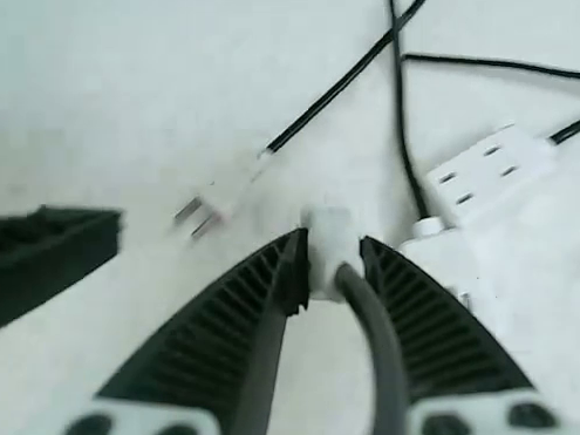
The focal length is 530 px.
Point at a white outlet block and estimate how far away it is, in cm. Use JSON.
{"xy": [477, 184], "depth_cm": 22.1}
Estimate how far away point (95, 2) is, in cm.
36.9
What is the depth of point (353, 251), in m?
0.133
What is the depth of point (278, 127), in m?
0.280
